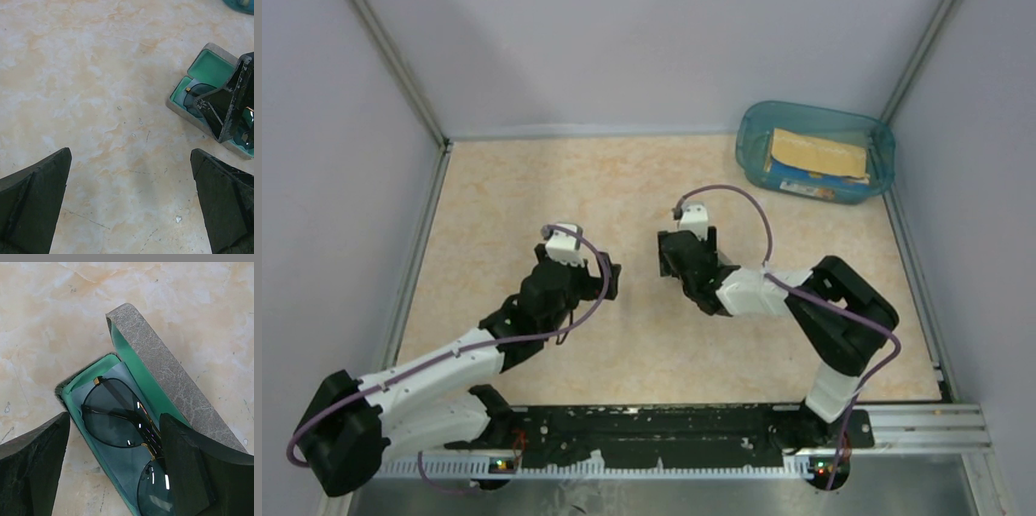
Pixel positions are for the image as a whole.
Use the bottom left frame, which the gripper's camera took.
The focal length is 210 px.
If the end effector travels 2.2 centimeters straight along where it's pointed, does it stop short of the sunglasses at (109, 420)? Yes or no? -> No.
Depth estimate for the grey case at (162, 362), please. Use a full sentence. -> The camera sees the grey case at (162, 362) at a depth of 11.3 centimeters.
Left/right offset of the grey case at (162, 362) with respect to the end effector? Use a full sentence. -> Centering the tool tip on the grey case at (162, 362) calls for a sideways translation of 2.7 centimeters right.
